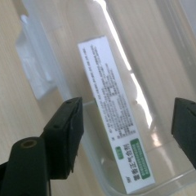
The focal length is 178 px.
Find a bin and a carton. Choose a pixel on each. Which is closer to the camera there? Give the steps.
Bin: at (167, 52), depth ≈ 26.0 cm
Carton: at (113, 110), depth ≈ 15.6 cm
Comparison: 15.6 < 26.0
Closer to the camera: carton
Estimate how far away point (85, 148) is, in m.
0.246
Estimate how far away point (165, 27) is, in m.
0.261
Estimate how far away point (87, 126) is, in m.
0.250
